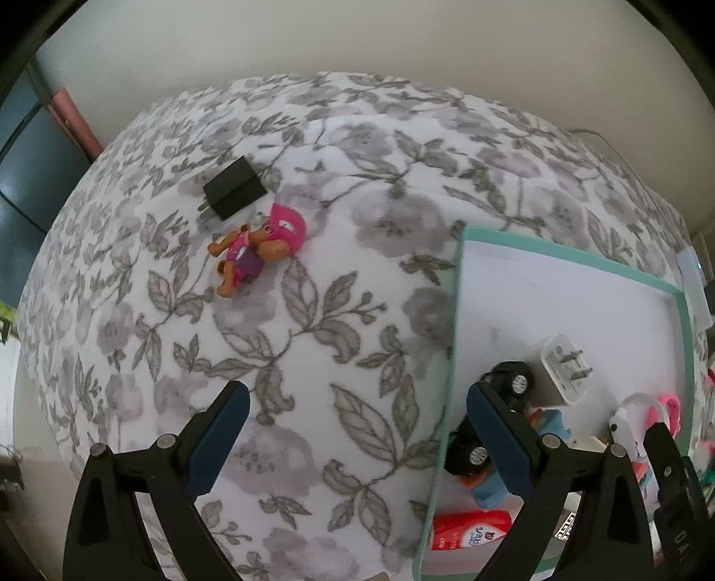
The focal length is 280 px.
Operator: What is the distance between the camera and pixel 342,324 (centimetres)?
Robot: Roughly 18.3 centimetres.
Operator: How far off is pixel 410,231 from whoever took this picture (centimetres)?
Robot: Depth: 20.2 centimetres.
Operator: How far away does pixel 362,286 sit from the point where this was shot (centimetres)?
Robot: Close to 19.1 centimetres.
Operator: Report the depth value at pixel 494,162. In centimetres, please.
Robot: Depth: 22.3 centimetres.
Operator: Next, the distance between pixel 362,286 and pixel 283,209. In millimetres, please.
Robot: Just about 78 millimetres.
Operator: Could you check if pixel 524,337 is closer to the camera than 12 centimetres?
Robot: no
